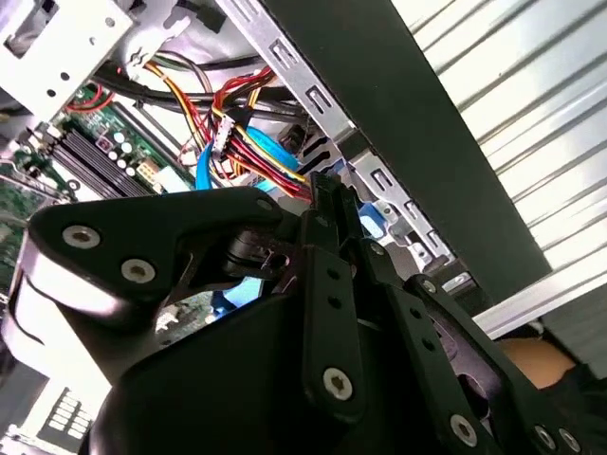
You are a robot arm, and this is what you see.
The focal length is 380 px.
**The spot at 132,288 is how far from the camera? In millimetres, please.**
67

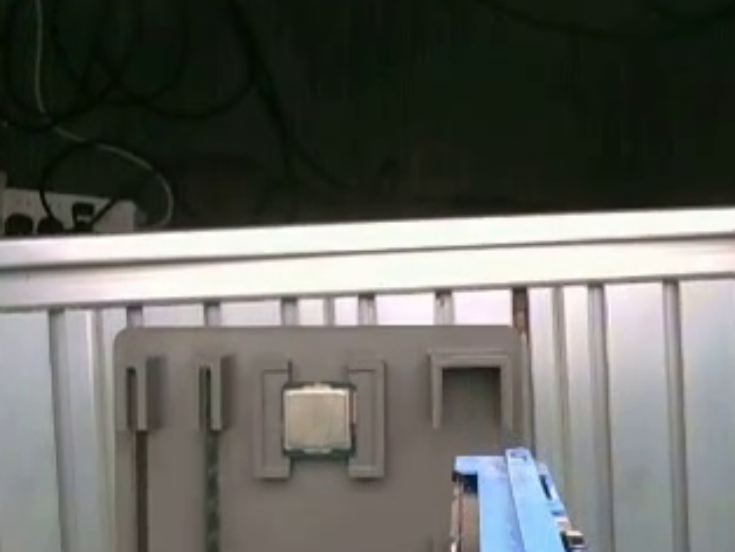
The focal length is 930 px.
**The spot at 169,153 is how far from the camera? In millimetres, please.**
1351

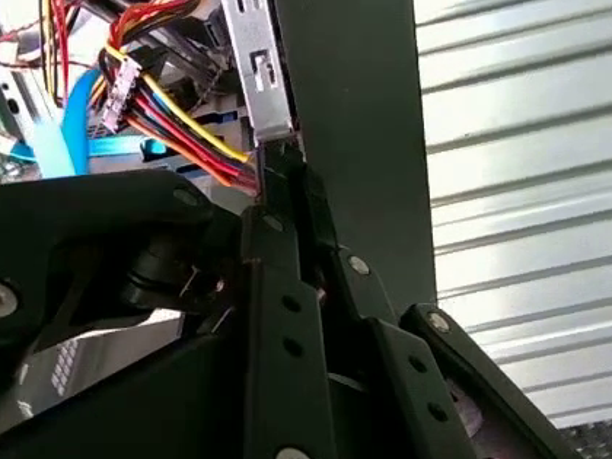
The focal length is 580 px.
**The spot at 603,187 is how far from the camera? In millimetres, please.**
413

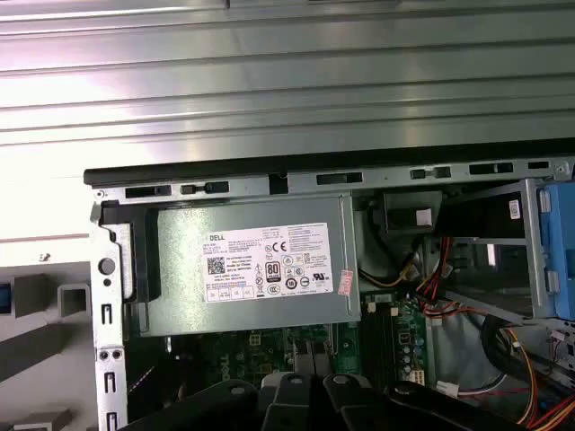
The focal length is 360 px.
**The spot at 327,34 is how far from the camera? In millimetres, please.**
387

